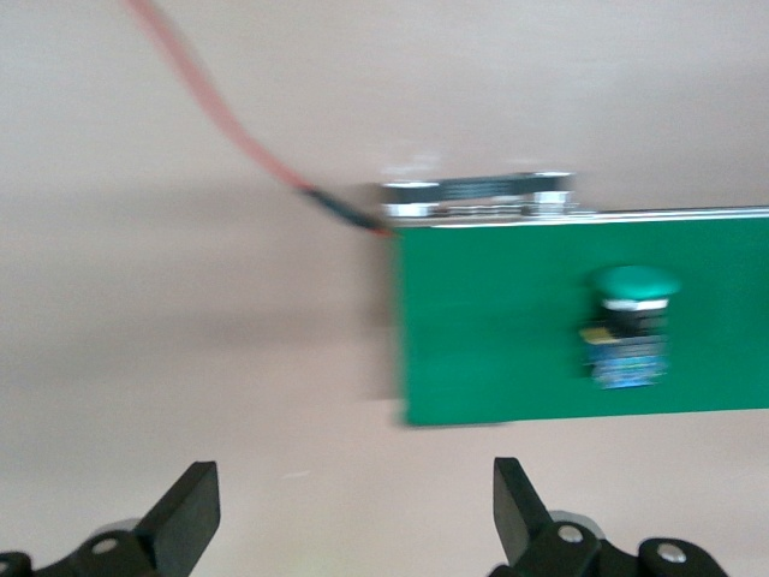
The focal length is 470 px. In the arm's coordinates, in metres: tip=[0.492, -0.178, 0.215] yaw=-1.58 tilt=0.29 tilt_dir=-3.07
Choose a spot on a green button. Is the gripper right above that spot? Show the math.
Green button: pixel (629, 283)
Going straight down, the gripper lands at: (367, 266)
Offset right in the picture ≈ 0.171 m
Offset up in the picture ≈ 0.011 m (as if seen from straight overhead; perspective puts the point's pixel below the landing spot)
Picture right, in the arm's axes = (cos(yaw), sin(yaw)) = (cos(-1.58), sin(-1.58)) = (-0.009, -1.000)
Picture up, in the arm's axes = (-sin(yaw), cos(yaw)) = (1.000, -0.009)
Move = offset right × picture right + offset up × picture up = 0.171 × (-0.009, -1.000) + 0.011 × (1.000, -0.009) = (0.009, -0.171) m
Target = tip + move = (0.492, -0.178) + (0.009, -0.171) = (0.501, -0.349) m
Distance to move = √(0.009² + (-0.171)²) = 0.171 m
Lined up (within 0.02 m)? 0.171 ≥ 0.02, so no
